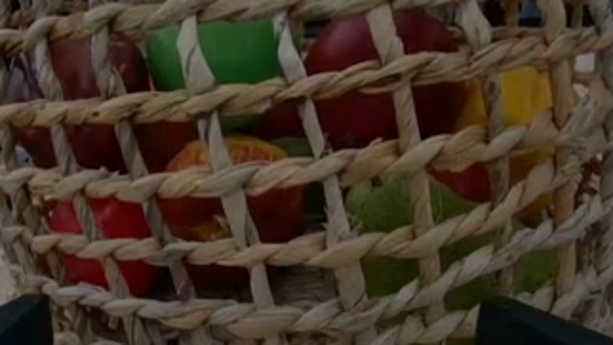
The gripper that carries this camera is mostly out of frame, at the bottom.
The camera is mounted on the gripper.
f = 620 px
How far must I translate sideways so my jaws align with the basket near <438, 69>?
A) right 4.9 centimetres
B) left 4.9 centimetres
A
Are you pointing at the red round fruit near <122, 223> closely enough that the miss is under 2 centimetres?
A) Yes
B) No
B
